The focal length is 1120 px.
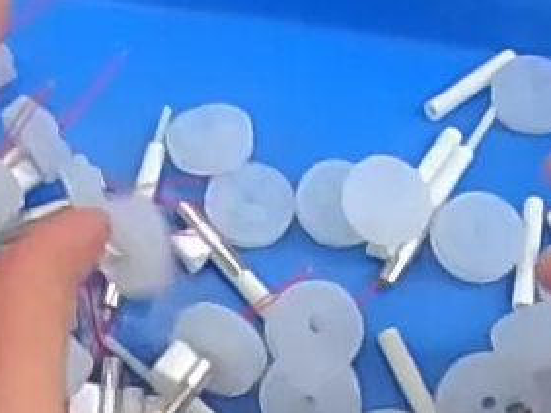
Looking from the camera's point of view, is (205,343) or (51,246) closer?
(51,246)

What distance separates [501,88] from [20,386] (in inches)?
6.76

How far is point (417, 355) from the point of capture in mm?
255

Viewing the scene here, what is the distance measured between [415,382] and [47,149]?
0.099m

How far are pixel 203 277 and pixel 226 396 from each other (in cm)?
3.5

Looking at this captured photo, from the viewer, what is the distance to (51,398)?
171mm

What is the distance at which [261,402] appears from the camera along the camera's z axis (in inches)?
9.28

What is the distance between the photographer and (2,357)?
6.60 inches

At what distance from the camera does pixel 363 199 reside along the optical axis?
0.867 ft

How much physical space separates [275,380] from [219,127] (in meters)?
0.068

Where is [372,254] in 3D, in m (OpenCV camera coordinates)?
(0.023, 0.011, 0.267)

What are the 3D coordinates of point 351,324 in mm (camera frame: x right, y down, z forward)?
(17, 26, 247)

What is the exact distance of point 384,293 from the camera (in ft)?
0.860

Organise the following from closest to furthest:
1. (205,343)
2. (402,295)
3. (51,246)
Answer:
(51,246)
(205,343)
(402,295)

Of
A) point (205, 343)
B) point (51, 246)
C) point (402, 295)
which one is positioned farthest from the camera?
point (402, 295)

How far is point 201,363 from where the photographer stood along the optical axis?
235mm

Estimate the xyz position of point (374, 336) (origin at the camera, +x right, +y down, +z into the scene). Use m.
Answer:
(0.022, 0.030, 0.256)

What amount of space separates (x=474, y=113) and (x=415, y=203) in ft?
0.122

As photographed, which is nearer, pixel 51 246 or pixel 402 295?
pixel 51 246

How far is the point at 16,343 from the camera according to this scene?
171 mm

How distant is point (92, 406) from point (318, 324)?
52mm

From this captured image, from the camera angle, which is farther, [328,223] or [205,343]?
[328,223]

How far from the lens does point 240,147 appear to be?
0.894ft
